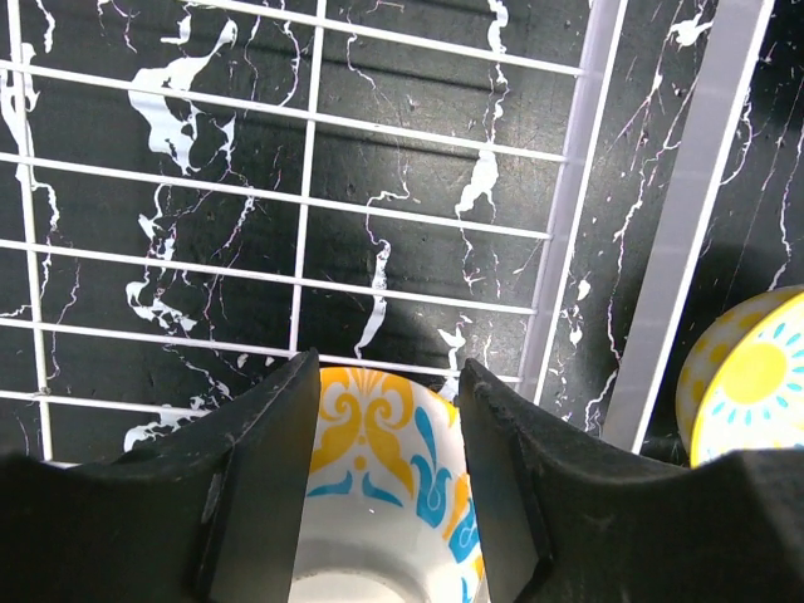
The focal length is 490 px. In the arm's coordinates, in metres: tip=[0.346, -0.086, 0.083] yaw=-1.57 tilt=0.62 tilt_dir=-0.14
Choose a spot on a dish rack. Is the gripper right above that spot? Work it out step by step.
Dish rack: at (735, 37)
Going straight down, the gripper lands at: (374, 307)
Error right in the picture: about 0.067 m
Error up in the picture: about 0.084 m
Picture right, in the arm's axes = (cos(yaw), sin(yaw)) = (cos(-1.57), sin(-1.57)) = (0.001, -1.000)
Picture up, in the arm's axes = (-sin(yaw), cos(yaw)) = (1.000, 0.001)
Move = error right * picture right + error up * picture up = 0.067 * (0.001, -1.000) + 0.084 * (1.000, 0.001) = (0.084, -0.067) m
Goal = tip + move = (0.346, -0.086) + (0.084, -0.067) = (0.430, -0.153) m
Length of the move = sqrt(0.084^2 + (-0.067)^2) = 0.107 m
Lined up (within 0.02 m)? 0.107 >= 0.02, so no
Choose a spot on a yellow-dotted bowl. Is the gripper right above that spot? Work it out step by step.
Yellow-dotted bowl: at (730, 329)
Going straight down, the gripper lands at: (374, 307)
Error right in the picture: about 0.135 m
Error up in the picture: about -0.001 m
Picture right, in the arm's axes = (cos(yaw), sin(yaw)) = (cos(-1.57), sin(-1.57)) = (0.001, -1.000)
Picture up, in the arm's axes = (-sin(yaw), cos(yaw)) = (1.000, 0.001)
Move = error right * picture right + error up * picture up = 0.135 * (0.001, -1.000) + (-0.001) * (1.000, 0.001) = (-0.001, -0.135) m
Goal = tip + move = (0.346, -0.086) + (-0.001, -0.135) = (0.345, -0.221) m
Length of the move = sqrt((-0.001)^2 + (-0.135)^2) = 0.135 m
Lined up (within 0.02 m)? 0.135 >= 0.02, so no
